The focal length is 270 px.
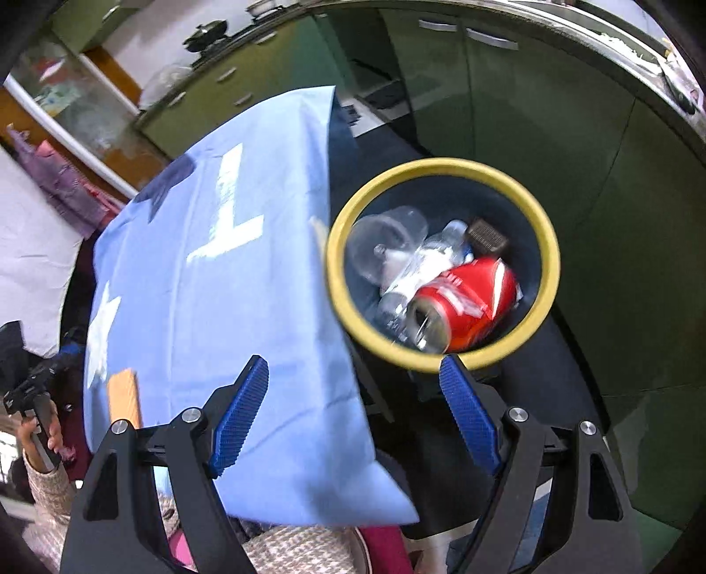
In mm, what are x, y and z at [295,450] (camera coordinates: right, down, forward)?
(-40, 117, 173)

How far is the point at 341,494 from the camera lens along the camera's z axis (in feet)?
0.510

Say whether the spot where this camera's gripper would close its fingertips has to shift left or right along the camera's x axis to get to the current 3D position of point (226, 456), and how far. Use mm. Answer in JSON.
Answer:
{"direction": "left", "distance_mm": 39}

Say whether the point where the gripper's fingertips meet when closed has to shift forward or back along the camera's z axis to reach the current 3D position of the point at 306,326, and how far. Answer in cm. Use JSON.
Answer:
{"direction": "forward", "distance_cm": 7.9}

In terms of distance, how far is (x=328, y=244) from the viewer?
0.279 metres

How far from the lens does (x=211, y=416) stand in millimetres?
72

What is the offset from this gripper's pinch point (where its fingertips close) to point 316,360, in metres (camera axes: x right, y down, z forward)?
(-0.026, 0.015, 0.069)

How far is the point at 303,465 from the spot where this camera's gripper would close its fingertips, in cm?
10.4

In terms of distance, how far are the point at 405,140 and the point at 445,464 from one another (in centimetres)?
141.3

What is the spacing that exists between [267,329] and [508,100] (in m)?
0.619

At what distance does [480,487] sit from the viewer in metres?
0.610

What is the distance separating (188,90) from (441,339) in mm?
1844

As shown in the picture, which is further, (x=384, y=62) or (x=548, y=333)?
(x=384, y=62)

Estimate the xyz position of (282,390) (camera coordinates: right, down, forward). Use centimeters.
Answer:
(-5.2, 7.6, 19.4)

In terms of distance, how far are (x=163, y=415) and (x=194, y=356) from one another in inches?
3.58

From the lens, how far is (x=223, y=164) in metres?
0.356

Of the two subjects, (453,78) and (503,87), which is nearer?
(503,87)

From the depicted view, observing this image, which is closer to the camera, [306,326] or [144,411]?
[306,326]

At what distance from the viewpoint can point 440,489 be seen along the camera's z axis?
65.4 cm

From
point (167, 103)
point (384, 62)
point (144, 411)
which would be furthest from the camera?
point (167, 103)

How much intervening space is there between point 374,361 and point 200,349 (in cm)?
71.3

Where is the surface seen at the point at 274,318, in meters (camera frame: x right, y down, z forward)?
(-0.063, 0.022, 0.220)

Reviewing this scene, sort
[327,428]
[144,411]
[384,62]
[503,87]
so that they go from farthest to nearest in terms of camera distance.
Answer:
[384,62] > [503,87] > [144,411] > [327,428]

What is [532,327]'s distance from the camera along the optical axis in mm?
185

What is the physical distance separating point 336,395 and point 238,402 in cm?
12.6

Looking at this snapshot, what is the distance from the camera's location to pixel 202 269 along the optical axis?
28.2cm

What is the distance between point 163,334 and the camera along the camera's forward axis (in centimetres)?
27.2
